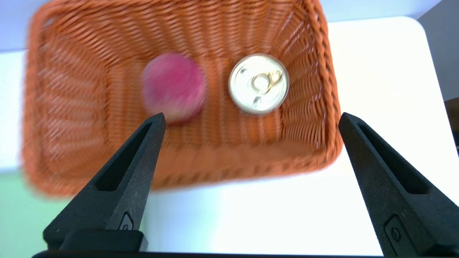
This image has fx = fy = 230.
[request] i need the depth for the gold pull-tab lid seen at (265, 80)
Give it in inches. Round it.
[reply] 11 in
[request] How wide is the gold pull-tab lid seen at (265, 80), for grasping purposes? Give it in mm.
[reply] 22 mm
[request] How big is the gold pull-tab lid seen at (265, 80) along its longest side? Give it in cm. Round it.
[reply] 4 cm
